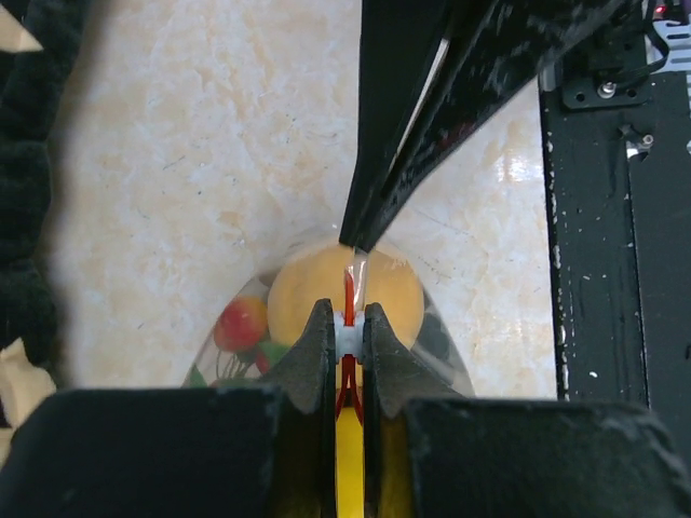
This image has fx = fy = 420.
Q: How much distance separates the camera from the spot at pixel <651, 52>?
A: 34.6 centimeters
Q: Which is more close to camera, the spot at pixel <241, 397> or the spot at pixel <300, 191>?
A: the spot at pixel <241, 397>
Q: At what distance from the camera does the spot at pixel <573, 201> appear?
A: 34.9 centimeters
